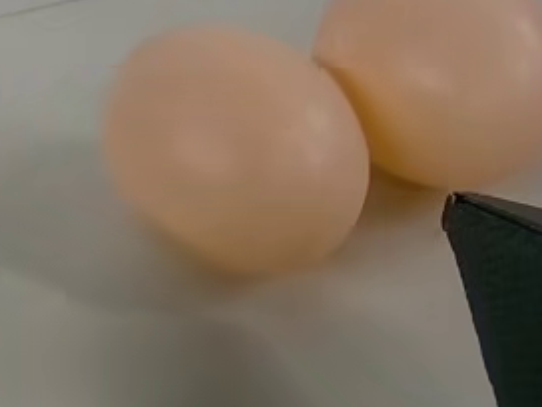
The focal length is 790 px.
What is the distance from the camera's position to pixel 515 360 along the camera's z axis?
0.09 m

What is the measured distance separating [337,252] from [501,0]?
0.05 m

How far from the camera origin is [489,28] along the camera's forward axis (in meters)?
0.13

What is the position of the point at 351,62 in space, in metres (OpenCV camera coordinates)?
(0.013, -0.024, 0.137)

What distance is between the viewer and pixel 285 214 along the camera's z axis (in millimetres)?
121

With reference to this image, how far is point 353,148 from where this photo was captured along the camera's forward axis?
0.415 ft

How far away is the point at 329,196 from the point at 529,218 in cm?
3.5

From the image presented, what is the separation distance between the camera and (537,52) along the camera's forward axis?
0.451 ft

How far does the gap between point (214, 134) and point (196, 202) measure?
0.01m

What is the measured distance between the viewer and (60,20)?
208 mm

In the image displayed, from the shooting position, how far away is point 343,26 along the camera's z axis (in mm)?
139

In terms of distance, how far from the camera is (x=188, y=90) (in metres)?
0.12

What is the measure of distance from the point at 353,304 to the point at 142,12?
0.369ft

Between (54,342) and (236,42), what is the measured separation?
0.06 m

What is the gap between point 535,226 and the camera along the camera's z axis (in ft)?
0.30

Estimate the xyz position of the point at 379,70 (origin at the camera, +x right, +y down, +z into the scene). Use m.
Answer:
(0.018, -0.022, 0.135)

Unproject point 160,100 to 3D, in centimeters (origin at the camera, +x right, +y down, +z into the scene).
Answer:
(-1.8, -1.6, 12.3)
